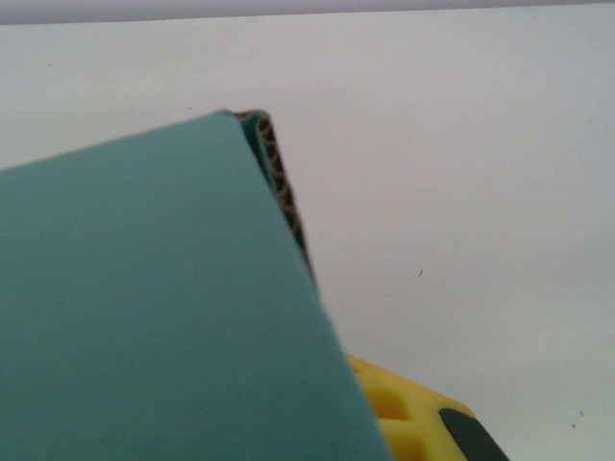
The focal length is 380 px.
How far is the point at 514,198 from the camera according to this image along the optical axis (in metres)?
0.297

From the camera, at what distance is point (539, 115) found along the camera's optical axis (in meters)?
0.332

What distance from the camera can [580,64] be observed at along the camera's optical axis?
361mm

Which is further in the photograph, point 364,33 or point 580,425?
point 364,33

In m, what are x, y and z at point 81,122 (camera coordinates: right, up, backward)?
(-0.186, 0.088, -0.303)

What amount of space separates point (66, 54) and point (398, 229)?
1.073ft

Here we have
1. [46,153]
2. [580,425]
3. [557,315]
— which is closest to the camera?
[580,425]

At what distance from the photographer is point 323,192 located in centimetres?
28.9

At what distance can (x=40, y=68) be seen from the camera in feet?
1.061

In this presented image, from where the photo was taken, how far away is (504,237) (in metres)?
0.283

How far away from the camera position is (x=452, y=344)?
24.9 centimetres

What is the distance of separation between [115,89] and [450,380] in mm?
345

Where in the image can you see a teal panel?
(145, 307)

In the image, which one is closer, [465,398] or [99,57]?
[465,398]

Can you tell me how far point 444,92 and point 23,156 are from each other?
353 mm

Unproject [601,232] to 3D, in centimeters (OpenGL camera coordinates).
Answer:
(22.6, -0.2, -28.8)

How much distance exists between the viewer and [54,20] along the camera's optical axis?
349 millimetres
